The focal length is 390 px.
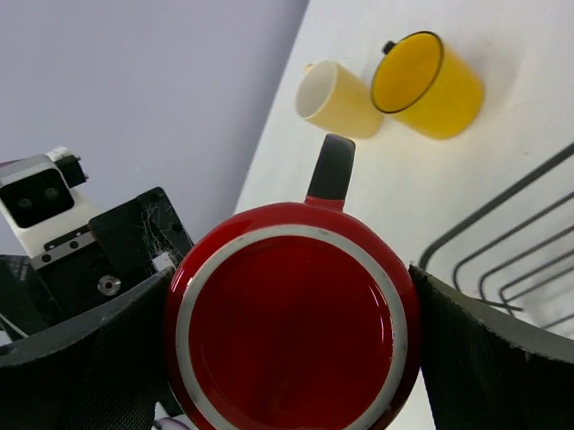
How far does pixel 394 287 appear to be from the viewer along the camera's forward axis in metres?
0.113

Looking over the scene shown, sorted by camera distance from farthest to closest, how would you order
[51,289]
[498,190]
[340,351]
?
[498,190] > [51,289] > [340,351]

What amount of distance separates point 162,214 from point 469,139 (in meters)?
0.319

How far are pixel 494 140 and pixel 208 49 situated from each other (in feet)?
1.928

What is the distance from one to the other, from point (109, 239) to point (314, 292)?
216mm

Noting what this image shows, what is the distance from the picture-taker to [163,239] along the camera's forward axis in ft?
0.986

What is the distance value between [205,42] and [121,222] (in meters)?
0.591

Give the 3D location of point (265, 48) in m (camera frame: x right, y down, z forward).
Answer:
(-0.044, -0.351, 0.834)

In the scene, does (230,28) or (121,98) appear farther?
(230,28)

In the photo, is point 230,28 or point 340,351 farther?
point 230,28

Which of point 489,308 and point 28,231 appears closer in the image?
point 489,308

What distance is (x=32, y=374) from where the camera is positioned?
6.7 centimetres

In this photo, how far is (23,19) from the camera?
2.059 feet

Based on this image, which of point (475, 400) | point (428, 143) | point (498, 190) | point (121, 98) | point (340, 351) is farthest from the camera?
point (121, 98)

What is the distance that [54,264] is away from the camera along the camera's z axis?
0.895 feet

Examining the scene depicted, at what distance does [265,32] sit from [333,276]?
2.684 feet

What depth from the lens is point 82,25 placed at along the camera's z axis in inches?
26.24

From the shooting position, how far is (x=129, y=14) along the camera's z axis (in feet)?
2.281

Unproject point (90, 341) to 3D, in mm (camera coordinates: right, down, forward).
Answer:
(-42, 27, 85)

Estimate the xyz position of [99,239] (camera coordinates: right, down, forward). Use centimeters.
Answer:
(-13.3, 1.7, 28.0)

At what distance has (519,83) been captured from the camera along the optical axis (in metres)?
0.381

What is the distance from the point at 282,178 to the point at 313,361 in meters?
0.591

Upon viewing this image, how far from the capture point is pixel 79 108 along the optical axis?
2.269 feet
